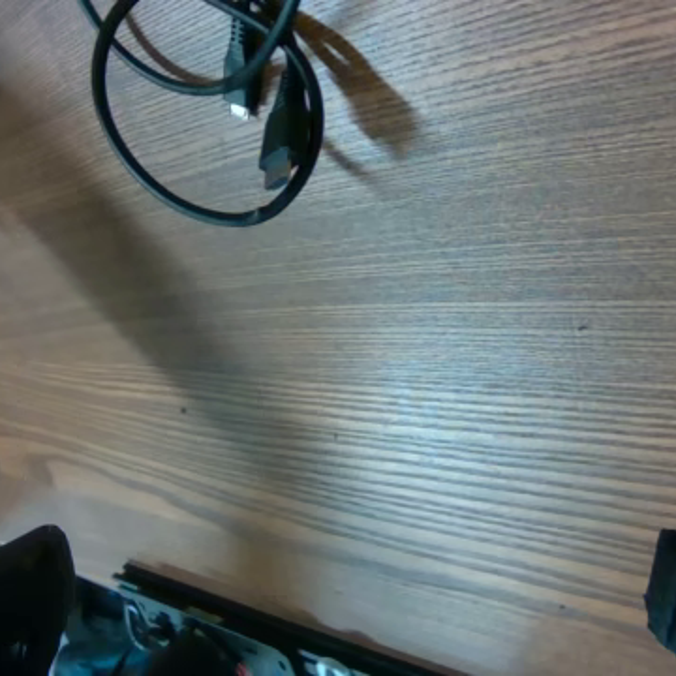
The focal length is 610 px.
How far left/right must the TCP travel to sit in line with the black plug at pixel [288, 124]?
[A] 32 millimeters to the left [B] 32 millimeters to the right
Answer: [A] 32 millimeters to the left
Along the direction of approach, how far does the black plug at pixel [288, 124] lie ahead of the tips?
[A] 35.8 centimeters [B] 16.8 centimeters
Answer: [B] 16.8 centimeters
